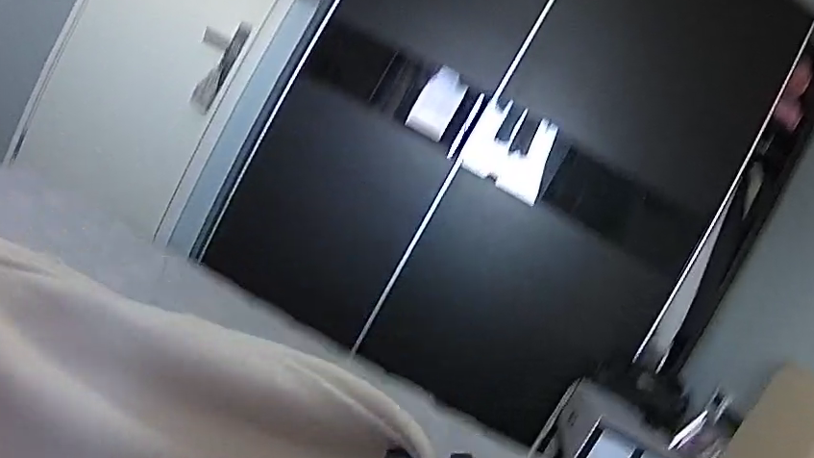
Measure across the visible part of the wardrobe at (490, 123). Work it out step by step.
Physical span ~ 160.6 cm
Opposite edges: (321, 26), (699, 242)
Span in pixels = sqrt((699 - 321)**2 + (242 - 26)**2) = 435 px
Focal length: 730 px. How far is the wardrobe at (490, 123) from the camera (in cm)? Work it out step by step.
Distance from the camera = focal length * physical span / span in pixels = 730 * 160.6 / 435 = 269.5 cm
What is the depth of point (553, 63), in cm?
249.3
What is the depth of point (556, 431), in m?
2.222
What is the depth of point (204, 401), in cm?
14.3
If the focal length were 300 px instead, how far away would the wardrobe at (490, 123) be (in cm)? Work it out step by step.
Distance from the camera = focal length * physical span / span in pixels = 300 * 160.6 / 435 = 110.8 cm
